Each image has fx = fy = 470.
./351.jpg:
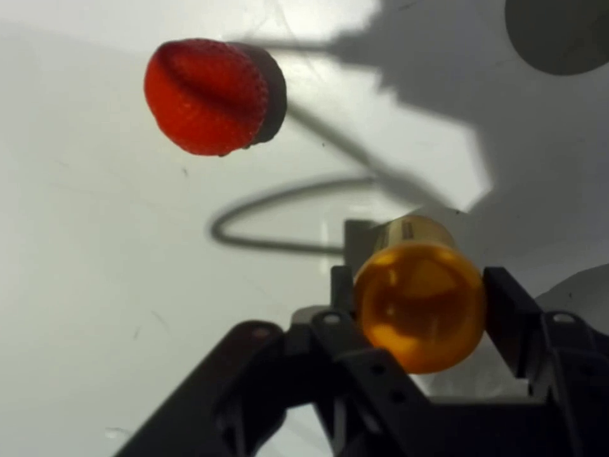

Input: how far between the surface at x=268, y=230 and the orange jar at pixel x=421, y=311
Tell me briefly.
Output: Looks like 93 mm.
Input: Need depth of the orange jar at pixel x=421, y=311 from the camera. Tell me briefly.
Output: About 158 mm from the camera.
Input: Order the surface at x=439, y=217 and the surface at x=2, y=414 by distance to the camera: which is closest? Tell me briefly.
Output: I'd say the surface at x=439, y=217.
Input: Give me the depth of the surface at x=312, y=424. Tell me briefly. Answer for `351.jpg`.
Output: It's 262 mm away.
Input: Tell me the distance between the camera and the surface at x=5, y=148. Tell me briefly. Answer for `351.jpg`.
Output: It's roughly 235 mm from the lens.
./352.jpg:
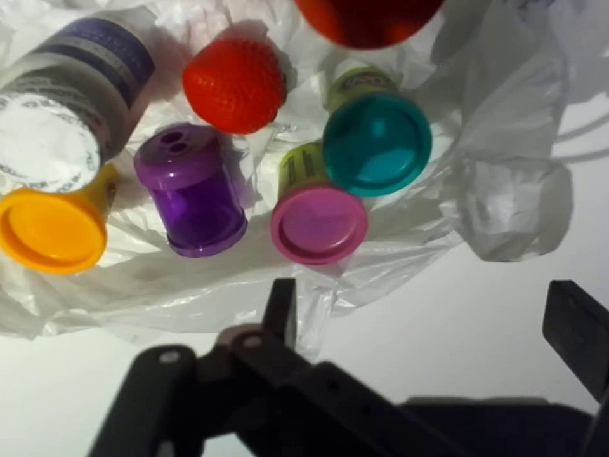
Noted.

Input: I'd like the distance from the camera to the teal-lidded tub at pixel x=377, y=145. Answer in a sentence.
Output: The camera is 209 mm from the teal-lidded tub at pixel x=377, y=145.
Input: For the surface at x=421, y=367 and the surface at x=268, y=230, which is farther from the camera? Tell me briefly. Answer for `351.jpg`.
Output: My answer is the surface at x=268, y=230.
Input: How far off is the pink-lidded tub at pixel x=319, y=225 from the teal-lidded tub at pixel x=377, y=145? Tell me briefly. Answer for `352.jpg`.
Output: Around 50 mm, point to point.
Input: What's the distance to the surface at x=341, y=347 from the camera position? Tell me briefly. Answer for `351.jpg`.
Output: Roughly 111 mm.
